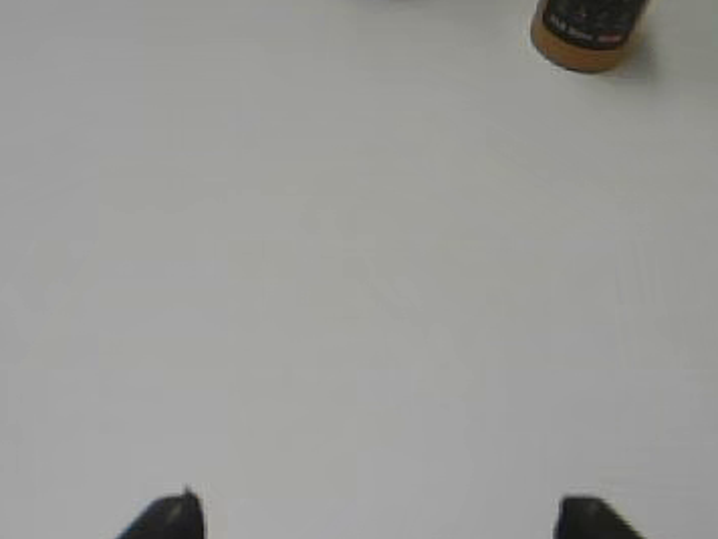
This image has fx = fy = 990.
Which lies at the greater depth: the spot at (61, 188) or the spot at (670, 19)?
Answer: the spot at (670, 19)
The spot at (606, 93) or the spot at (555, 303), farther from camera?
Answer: the spot at (606, 93)
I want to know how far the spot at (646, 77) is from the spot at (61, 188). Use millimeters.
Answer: 299 mm
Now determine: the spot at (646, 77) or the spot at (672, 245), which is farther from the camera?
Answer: the spot at (646, 77)
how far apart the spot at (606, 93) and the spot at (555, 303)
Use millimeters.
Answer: 143 mm
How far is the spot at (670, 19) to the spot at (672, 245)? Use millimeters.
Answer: 168 mm
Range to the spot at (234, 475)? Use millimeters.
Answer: 360 mm
